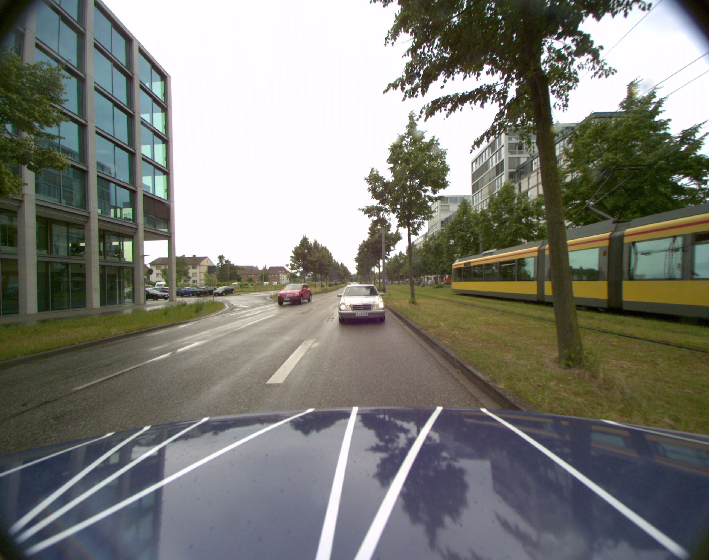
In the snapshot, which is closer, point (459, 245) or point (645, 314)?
point (645, 314)

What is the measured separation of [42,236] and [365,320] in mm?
26629

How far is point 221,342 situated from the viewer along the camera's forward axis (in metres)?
7.35

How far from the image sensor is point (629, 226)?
8340mm

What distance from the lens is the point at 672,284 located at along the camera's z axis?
709cm

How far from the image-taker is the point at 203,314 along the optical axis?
13.7 m

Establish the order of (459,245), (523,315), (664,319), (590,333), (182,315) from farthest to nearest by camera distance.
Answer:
(459,245)
(182,315)
(523,315)
(664,319)
(590,333)

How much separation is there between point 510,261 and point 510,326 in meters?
8.06

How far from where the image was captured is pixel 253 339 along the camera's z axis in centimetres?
771

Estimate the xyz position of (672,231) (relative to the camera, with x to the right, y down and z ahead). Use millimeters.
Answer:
(8921, -1436, 7009)

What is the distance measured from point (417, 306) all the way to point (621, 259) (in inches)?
345

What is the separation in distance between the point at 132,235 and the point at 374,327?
90.6 ft

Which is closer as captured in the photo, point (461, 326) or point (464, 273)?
point (461, 326)

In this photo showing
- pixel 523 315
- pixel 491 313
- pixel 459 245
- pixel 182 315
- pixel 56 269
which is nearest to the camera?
pixel 523 315

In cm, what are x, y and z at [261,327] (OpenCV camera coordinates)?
(-366, 173, 962)

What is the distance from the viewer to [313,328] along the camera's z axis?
30.7 feet

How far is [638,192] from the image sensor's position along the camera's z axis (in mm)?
12222

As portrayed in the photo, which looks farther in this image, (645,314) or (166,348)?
(645,314)

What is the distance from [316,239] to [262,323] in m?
45.1

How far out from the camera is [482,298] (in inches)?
725

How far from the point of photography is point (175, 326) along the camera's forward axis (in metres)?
10.1

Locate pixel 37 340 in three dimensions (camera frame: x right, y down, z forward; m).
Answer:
(-10.26, 1.86, 8.00)

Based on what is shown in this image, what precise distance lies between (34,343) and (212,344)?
18.2 feet
